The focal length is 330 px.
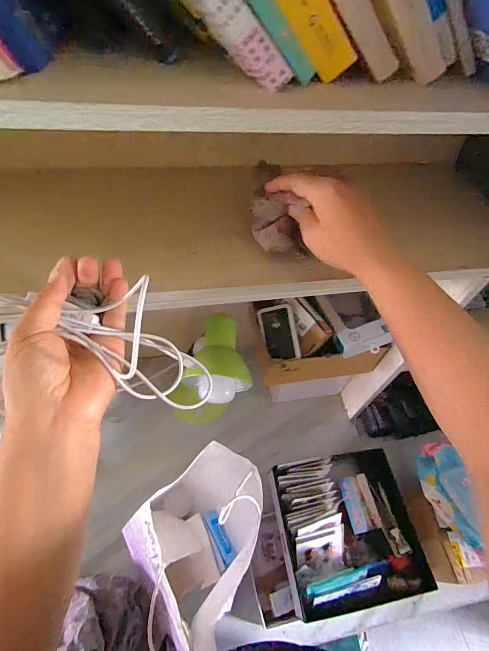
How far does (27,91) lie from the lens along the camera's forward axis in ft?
0.699

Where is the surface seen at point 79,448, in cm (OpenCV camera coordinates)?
(-11.2, 8.4, 22.7)

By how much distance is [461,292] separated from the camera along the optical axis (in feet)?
1.497

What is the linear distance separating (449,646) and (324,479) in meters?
0.317

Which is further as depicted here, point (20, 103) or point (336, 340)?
point (336, 340)

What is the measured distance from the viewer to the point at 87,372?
0.237 meters

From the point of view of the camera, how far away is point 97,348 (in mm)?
247

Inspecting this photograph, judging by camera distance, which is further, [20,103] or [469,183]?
[469,183]

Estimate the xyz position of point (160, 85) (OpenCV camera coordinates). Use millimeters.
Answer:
(-66, -189, 263)

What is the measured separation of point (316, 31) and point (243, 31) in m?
0.056

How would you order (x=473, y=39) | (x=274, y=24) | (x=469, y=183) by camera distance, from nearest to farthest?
(x=274, y=24) < (x=473, y=39) < (x=469, y=183)

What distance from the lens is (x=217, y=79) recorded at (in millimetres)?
271

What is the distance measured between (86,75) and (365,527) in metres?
0.726

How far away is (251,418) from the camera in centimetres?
79.1

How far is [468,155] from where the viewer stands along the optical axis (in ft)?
1.617

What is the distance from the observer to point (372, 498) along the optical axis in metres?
0.618

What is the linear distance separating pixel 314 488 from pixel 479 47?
611 mm

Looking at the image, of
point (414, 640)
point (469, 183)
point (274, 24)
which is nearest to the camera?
point (274, 24)

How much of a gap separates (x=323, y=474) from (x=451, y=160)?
0.564 metres

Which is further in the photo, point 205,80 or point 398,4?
point 205,80

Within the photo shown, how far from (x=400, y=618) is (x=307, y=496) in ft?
0.908

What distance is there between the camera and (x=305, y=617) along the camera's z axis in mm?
502

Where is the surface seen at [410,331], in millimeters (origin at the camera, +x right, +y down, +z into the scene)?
(147, 5, 295)
